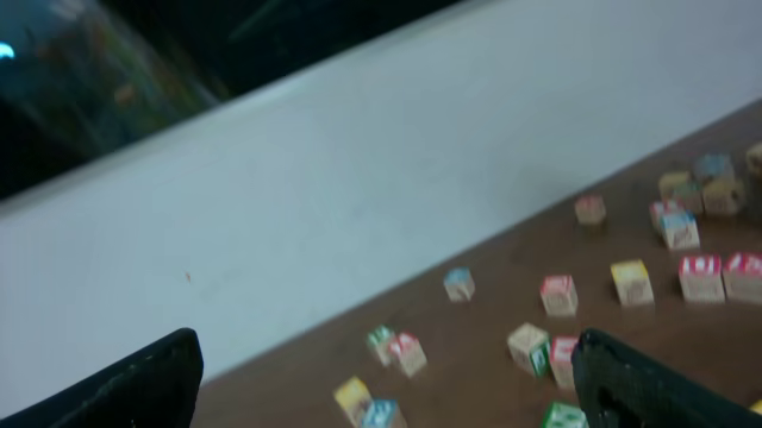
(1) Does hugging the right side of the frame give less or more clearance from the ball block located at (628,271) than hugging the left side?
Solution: Less
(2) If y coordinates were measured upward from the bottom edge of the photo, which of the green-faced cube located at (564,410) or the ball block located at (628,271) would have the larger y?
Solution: The ball block
